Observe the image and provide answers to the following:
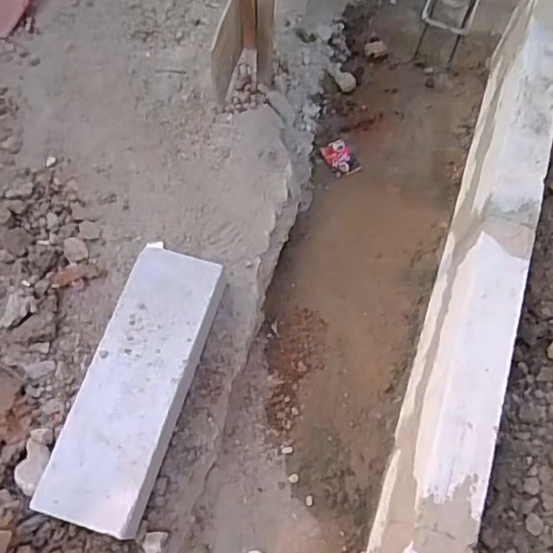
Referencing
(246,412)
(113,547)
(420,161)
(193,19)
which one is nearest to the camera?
(113,547)

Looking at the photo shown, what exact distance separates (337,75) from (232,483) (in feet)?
4.144

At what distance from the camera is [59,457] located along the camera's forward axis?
113.9 centimetres

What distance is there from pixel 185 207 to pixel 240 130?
0.272 metres

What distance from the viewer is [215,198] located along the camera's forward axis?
1.498 metres

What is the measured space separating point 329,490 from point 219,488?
262 mm

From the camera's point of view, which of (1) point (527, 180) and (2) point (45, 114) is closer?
(1) point (527, 180)

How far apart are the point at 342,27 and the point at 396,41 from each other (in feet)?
0.624

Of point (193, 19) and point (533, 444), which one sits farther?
point (193, 19)

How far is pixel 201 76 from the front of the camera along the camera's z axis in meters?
1.678

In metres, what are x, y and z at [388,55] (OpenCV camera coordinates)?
(0.374, -0.738, 1.876)

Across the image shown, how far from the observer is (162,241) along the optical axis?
4.832 feet

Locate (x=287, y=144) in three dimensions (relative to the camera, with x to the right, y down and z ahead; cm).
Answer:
(2.9, -36.4, 155.8)

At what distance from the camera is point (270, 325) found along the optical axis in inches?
58.72

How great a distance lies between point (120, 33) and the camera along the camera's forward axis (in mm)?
1807

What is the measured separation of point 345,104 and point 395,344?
78.8 cm

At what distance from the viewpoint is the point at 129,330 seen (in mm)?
1259

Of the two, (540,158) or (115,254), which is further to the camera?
(115,254)

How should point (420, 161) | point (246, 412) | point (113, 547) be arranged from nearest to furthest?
point (113, 547), point (246, 412), point (420, 161)

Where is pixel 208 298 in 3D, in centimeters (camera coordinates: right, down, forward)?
(-15.6, 5.1, 128.3)

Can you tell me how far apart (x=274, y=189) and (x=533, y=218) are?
2.085 ft

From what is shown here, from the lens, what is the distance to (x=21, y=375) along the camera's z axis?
133.0cm

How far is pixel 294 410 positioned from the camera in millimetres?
1404
